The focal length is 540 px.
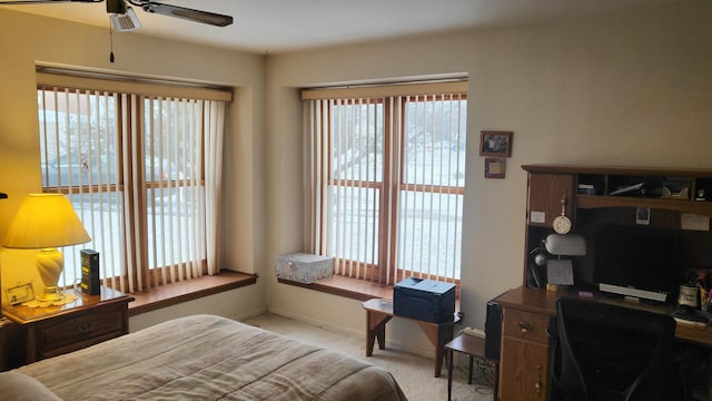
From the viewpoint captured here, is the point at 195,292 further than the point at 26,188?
Yes

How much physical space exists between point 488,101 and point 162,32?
7.90 feet

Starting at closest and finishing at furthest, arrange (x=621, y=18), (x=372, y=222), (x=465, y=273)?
(x=621, y=18)
(x=465, y=273)
(x=372, y=222)

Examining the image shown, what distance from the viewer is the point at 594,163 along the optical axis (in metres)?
3.33

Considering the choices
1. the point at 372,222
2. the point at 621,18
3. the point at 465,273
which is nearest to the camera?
the point at 621,18

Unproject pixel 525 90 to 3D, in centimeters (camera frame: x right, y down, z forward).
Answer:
(113, -73, 357)

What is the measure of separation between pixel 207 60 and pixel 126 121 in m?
0.83

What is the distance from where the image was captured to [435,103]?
166 inches

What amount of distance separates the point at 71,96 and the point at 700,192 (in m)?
4.03

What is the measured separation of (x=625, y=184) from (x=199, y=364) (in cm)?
251

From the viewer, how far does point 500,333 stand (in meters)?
3.31

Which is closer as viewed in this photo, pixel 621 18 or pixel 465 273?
pixel 621 18

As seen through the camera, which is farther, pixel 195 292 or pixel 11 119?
pixel 195 292

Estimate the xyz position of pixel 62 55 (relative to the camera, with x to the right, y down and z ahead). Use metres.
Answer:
(-1.93, -0.96, 3.54)

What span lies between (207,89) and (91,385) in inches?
118

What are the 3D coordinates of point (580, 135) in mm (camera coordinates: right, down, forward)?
(1414, -410, 3381)

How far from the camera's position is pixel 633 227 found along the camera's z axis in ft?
10.2

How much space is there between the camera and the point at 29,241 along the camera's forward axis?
308cm

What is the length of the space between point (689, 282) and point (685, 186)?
1.75 ft

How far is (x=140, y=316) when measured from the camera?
4.03m

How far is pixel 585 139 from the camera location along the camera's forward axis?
11.0ft

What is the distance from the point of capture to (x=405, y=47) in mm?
4074

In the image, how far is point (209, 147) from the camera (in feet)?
15.9
